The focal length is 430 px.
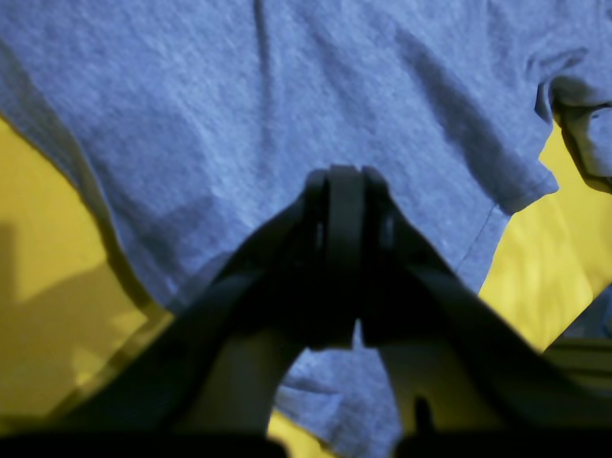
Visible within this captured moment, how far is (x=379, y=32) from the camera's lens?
0.765ft

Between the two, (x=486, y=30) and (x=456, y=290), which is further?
(x=486, y=30)

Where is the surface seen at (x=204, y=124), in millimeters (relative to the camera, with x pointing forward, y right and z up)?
(175, -40, 42)

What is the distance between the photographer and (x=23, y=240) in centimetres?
14.2

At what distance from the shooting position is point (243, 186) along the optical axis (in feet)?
0.586

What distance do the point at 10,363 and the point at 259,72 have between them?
142mm

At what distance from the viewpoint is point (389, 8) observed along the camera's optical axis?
0.238 m

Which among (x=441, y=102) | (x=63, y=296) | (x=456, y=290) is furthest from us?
(x=441, y=102)

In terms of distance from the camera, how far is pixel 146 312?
0.155 m

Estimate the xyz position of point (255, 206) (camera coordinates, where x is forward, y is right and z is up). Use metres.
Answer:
(0.180, -0.021, 0.009)

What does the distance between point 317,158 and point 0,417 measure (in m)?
0.146

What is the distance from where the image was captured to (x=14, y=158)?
0.145 meters

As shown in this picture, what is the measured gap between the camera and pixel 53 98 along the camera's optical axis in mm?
150

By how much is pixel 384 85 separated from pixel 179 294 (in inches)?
5.93

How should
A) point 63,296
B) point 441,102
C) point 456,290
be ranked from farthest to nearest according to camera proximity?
point 441,102 → point 63,296 → point 456,290

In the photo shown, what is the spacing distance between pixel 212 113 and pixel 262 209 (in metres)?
0.044

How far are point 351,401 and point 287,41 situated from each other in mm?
167

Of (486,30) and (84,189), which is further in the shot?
(486,30)

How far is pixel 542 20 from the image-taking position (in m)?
0.314

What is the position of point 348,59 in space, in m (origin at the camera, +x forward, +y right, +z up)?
(0.218, 0.022, 0.088)

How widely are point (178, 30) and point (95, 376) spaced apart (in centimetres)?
13.5

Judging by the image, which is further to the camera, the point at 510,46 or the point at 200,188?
the point at 510,46

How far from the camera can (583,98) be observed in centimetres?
30.0
